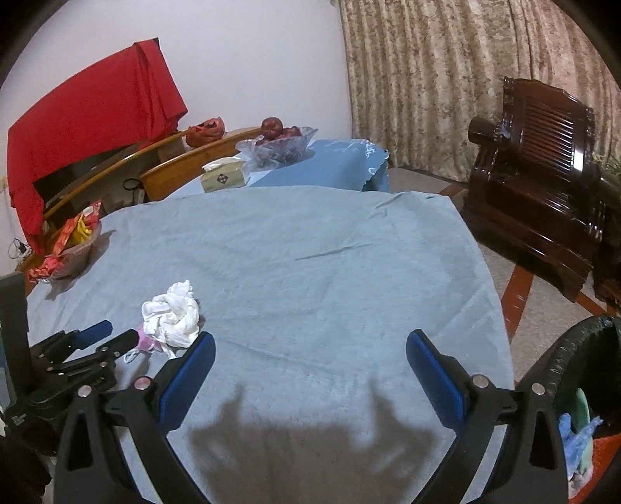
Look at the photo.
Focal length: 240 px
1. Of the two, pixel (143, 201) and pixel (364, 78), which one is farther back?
Pixel (364, 78).
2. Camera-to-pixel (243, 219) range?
~0.41 meters.
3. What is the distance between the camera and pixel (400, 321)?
~0.20 meters.
